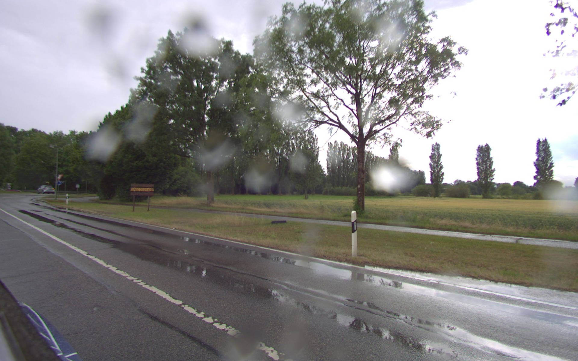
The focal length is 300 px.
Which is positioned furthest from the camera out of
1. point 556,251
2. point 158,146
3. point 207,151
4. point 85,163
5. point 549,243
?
point 85,163

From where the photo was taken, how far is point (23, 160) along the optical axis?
64.0 meters

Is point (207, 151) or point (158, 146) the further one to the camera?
point (158, 146)

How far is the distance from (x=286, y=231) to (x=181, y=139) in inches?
811

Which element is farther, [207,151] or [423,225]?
[207,151]

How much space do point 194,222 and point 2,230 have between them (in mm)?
6804

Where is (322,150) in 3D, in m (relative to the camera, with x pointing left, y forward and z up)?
(-2.46, 19.58, 1.84)

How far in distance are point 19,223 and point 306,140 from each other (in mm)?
16020

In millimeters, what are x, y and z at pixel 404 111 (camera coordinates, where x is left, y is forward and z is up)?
(-6299, 15720, 3443)

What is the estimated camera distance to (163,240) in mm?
31248

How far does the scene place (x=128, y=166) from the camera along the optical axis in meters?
29.8

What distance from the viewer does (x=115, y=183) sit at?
34552 mm

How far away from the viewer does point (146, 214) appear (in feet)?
62.3

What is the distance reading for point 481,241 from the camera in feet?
30.9

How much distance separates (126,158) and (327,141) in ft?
69.9

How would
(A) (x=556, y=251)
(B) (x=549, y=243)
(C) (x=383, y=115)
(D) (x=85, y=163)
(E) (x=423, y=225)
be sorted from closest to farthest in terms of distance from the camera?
(A) (x=556, y=251)
(B) (x=549, y=243)
(E) (x=423, y=225)
(C) (x=383, y=115)
(D) (x=85, y=163)

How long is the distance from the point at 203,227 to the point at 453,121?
12911 mm

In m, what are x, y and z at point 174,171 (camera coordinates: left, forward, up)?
(12.25, 33.46, 0.92)

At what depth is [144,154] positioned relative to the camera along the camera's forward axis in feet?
100

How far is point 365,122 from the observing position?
16.2 metres

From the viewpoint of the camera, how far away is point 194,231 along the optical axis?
10974 millimetres

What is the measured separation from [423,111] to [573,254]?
11.3 meters

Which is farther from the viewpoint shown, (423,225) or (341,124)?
(341,124)
